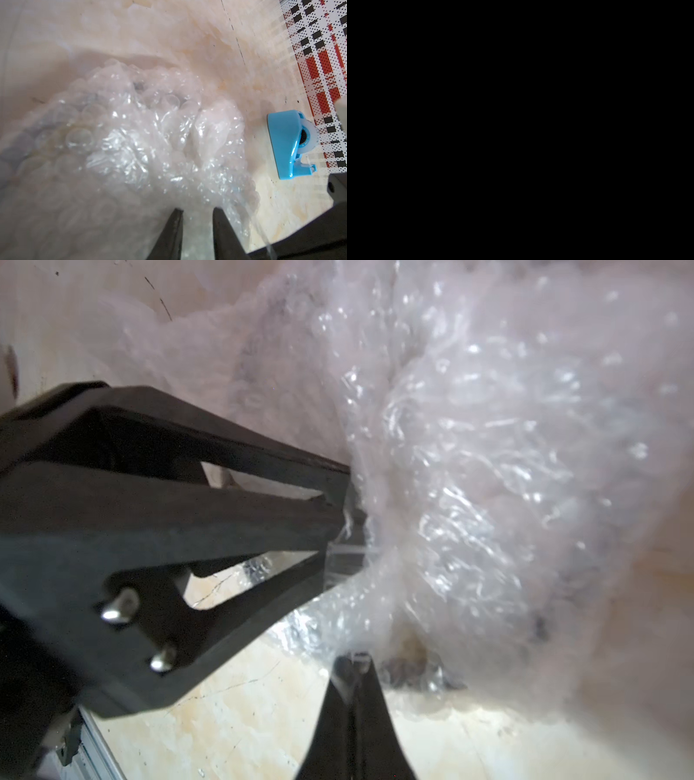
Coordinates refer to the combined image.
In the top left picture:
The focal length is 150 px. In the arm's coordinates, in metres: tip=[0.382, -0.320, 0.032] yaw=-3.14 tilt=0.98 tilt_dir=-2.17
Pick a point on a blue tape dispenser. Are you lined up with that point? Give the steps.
Blue tape dispenser: at (282, 145)
Where the gripper would land, going straight down: (194, 215)
Offset right in the image ≈ 0.182 m
Offset up in the image ≈ 0.065 m
Image right, in the arm's axes = (cos(yaw), sin(yaw)) = (cos(-3.14), sin(-3.14)) = (-1.000, -0.002)
Image up, in the arm's axes = (-sin(yaw), cos(yaw)) = (0.002, -1.000)
Move = offset right · image right + offset up · image up = 0.182 · (-1.000, -0.002) + 0.065 · (0.002, -1.000) = (-0.182, -0.065) m
New position = tip + move = (0.382, -0.320) + (-0.182, -0.065) = (0.200, -0.385) m
Distance to move = √((-0.182)² + (-0.065)²) = 0.193 m
Lined up (within 0.02 m)? 0.193 ≥ 0.02, so no
